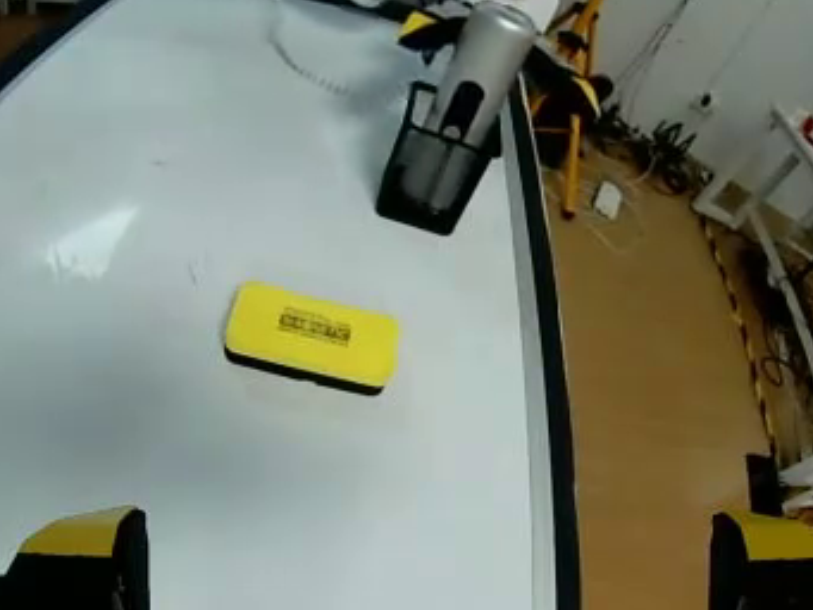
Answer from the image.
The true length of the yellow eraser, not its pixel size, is 4.3 in.
